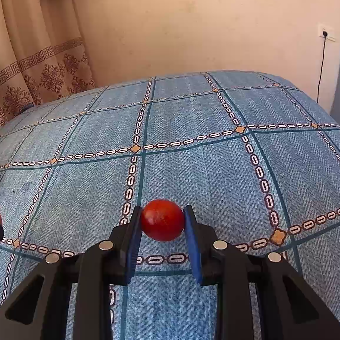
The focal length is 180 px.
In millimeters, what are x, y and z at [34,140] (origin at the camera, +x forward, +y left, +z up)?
(265, 250, 53)

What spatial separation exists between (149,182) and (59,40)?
1.02m

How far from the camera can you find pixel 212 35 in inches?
29.48

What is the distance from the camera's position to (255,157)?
17.1 cm

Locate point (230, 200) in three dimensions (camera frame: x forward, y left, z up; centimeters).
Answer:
(14.7, -5.2, -2.7)

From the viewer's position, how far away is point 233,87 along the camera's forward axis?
29.1 cm

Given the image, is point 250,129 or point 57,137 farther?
point 57,137

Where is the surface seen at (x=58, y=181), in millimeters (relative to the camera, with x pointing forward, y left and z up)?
(191, 135, -15)

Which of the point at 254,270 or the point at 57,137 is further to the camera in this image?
the point at 57,137

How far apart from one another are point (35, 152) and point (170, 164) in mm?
230

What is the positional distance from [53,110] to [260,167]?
0.44 meters

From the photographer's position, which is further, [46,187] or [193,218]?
[46,187]

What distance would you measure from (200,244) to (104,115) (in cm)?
26.9

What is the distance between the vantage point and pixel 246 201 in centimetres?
14.4

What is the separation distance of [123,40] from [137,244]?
1050 millimetres

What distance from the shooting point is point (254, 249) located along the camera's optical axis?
11.5 centimetres

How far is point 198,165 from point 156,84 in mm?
266

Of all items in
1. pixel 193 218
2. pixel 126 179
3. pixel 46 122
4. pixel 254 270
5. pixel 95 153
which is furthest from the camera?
pixel 46 122

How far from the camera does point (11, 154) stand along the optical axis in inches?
9.68

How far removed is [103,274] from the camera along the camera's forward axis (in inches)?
2.40

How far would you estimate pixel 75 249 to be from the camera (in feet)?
0.44

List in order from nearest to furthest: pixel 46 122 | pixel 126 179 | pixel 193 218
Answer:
1. pixel 193 218
2. pixel 126 179
3. pixel 46 122

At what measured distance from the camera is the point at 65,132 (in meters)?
0.27
